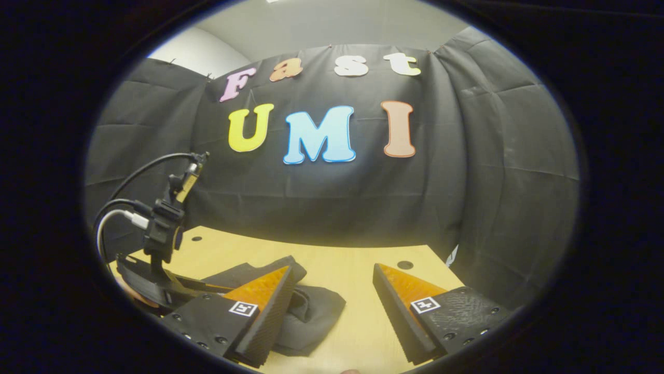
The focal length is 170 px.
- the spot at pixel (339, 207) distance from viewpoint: 69.8 centimeters
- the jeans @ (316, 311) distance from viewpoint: 24.8 centimeters
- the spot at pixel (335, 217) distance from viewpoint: 70.5 centimeters
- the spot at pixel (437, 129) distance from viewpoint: 65.5 centimeters
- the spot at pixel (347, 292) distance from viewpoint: 34.7 centimeters
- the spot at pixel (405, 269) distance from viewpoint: 43.7 centimeters
